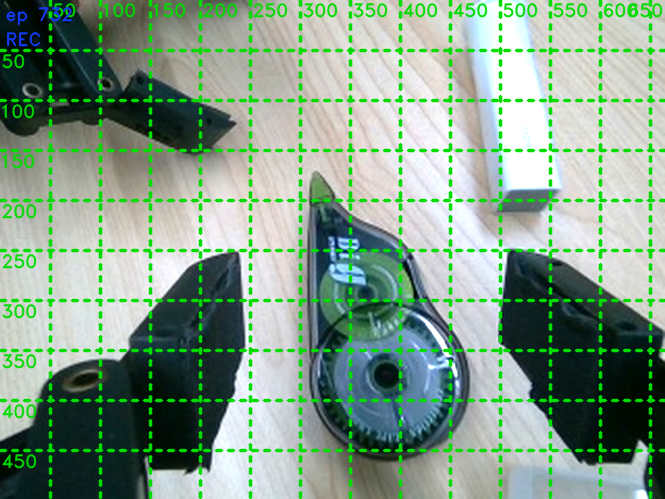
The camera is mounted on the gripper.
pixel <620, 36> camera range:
20.4 cm.
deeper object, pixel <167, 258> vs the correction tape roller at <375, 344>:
Pixel <167, 258>.
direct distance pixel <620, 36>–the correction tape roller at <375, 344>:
18.5 cm.
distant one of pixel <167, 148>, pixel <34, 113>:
Pixel <167, 148>.
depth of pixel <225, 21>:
22.2 cm.
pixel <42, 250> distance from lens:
17.7 cm.
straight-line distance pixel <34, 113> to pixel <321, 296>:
10.4 cm.
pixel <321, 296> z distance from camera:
14.9 cm.
